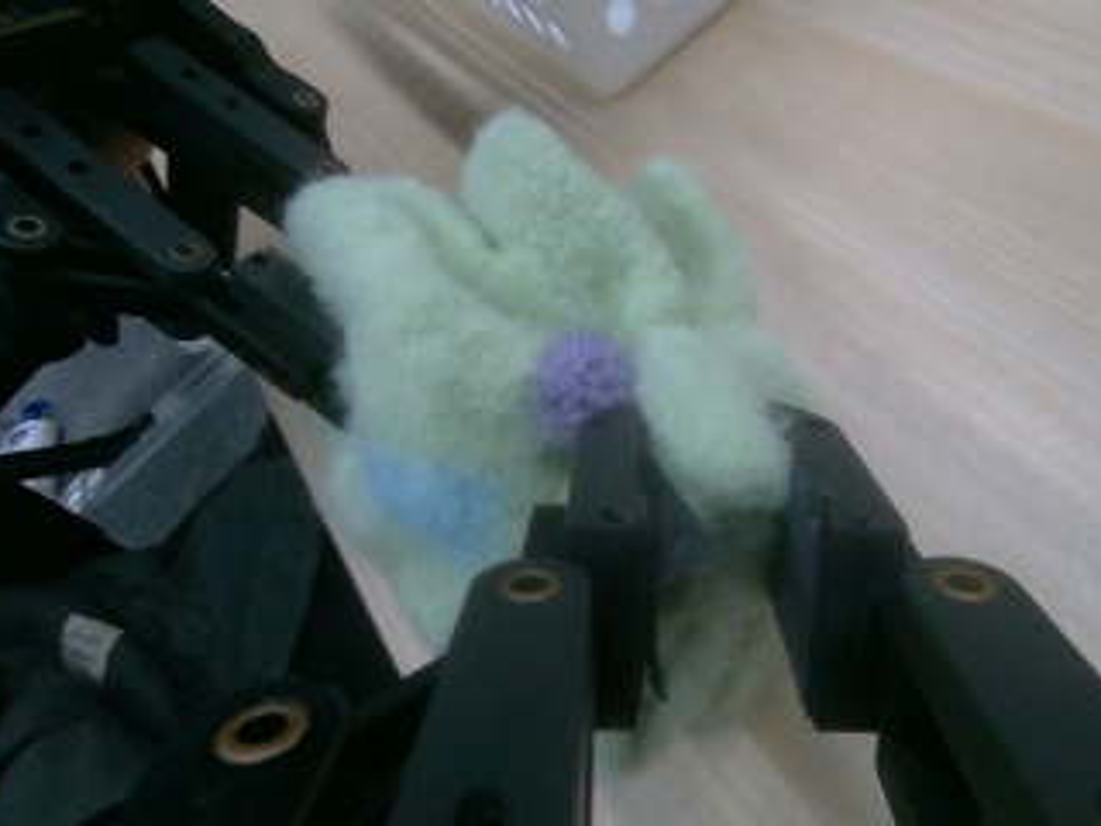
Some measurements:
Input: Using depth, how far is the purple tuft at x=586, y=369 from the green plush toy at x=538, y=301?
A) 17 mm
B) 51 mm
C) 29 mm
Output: A) 17 mm
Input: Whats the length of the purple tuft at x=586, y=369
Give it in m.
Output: 0.013 m.
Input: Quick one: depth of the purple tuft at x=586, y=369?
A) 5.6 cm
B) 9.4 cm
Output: B) 9.4 cm
